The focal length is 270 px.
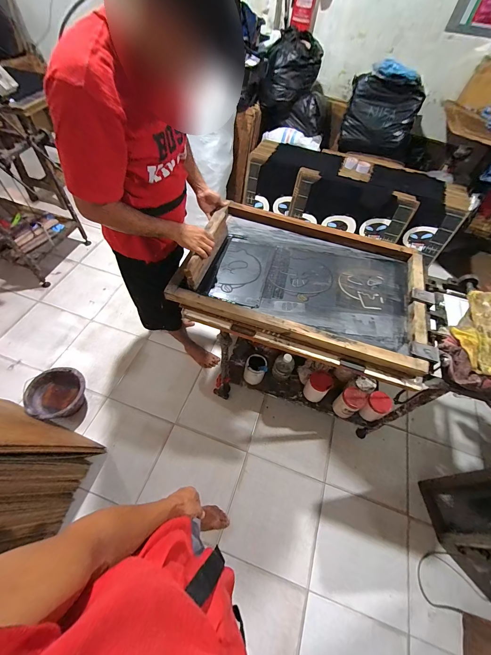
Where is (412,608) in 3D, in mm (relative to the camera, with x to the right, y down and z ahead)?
(677, 1142, 1102)

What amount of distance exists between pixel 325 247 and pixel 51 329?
66.67 inches

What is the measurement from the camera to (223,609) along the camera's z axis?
0.392 meters

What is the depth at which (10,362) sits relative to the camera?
156.1cm

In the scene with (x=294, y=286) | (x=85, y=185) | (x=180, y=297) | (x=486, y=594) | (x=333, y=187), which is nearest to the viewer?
(x=85, y=185)

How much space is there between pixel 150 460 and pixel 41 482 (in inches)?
17.19

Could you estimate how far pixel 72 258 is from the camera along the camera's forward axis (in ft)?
7.020

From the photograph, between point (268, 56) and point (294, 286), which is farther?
point (268, 56)

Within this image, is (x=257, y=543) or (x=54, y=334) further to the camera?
(x=54, y=334)

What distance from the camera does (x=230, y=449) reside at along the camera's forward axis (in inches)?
54.51

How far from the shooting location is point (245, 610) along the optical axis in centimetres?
107.2

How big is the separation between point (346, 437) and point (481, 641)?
790 millimetres

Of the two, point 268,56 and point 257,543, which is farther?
point 268,56

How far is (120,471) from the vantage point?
50.40 inches

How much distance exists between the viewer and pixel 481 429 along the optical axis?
1.543 m

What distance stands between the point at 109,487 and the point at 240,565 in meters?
0.669

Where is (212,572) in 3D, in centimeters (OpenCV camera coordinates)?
(-5.2, 38.2, 42.2)

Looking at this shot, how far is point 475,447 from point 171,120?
210.4cm

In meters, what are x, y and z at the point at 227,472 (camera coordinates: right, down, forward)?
(-0.089, 0.712, 1.327)

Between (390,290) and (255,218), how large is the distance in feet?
2.113

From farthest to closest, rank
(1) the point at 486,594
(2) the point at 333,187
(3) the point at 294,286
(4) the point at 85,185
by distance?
(2) the point at 333,187
(1) the point at 486,594
(3) the point at 294,286
(4) the point at 85,185

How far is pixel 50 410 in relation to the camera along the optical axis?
1.387 metres

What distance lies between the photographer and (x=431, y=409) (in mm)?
1582
